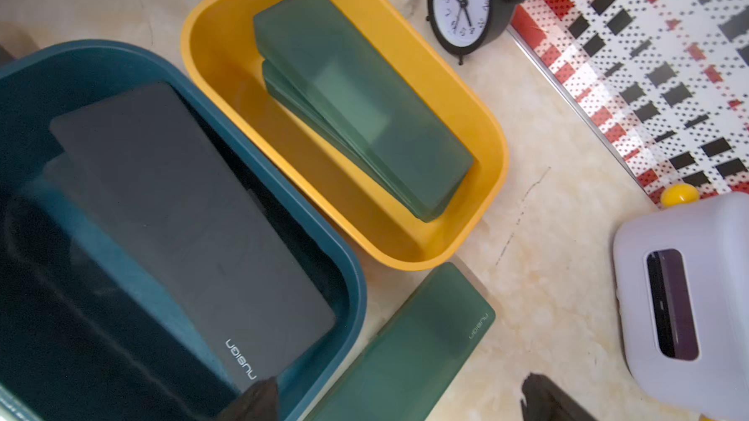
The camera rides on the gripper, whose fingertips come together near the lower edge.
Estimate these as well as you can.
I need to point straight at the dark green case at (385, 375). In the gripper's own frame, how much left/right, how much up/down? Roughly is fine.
1 cm left, 11 cm down

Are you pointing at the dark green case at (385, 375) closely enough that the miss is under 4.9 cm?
no

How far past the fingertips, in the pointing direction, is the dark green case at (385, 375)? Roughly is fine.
10 cm

